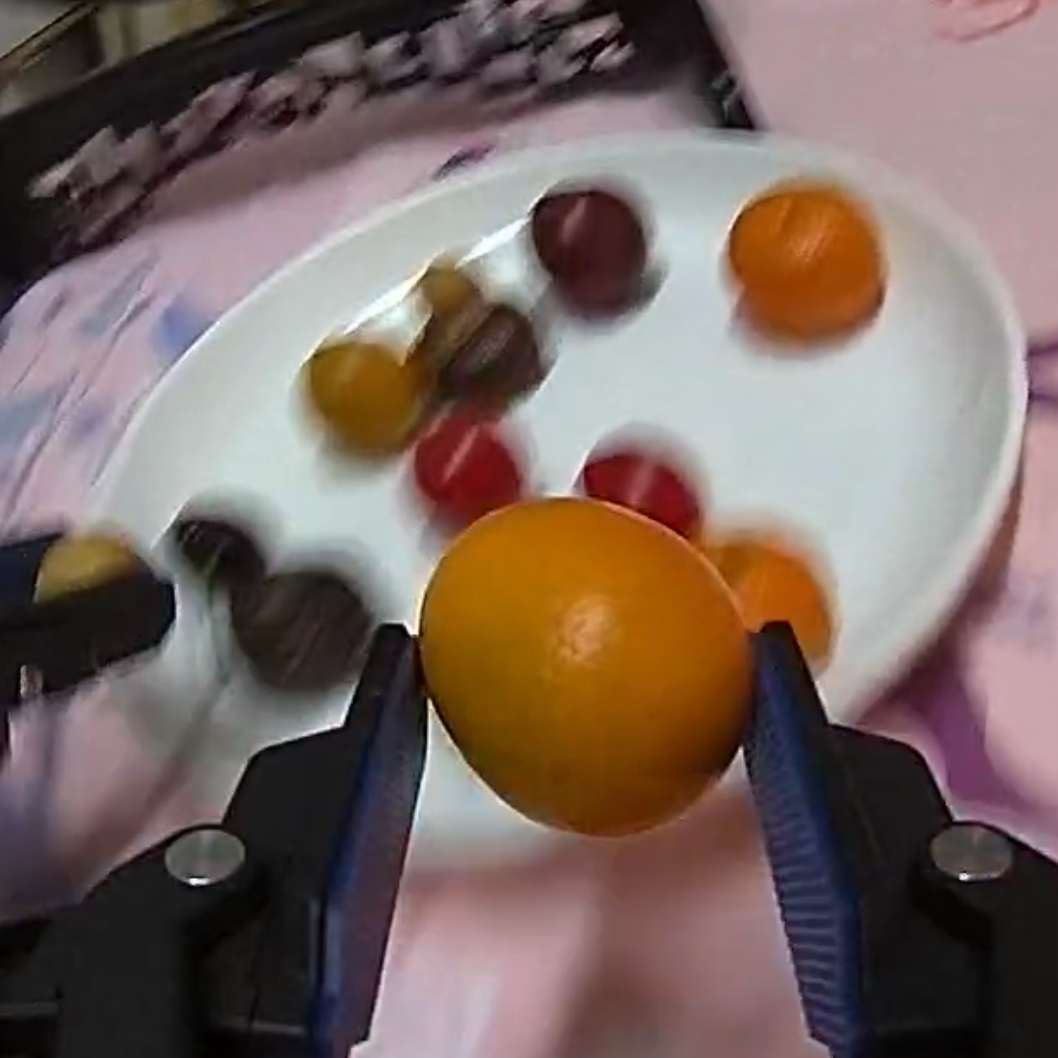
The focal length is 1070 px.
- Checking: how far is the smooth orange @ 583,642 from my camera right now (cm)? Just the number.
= 10.7
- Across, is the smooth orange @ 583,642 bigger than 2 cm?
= yes
